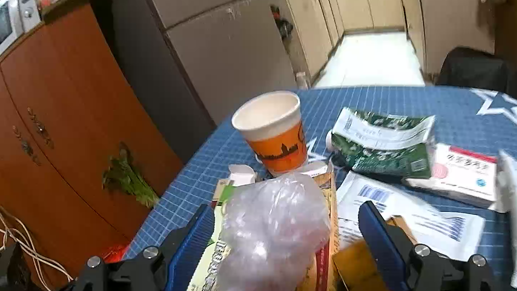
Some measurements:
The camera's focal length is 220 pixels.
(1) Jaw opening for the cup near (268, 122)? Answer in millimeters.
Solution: 64
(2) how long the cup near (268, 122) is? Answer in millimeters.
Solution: 100
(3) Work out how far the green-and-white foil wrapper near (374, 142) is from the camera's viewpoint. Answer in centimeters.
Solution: 22.2
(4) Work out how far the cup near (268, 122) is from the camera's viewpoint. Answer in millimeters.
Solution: 215
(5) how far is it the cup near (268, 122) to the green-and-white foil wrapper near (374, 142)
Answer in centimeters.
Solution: 11.3
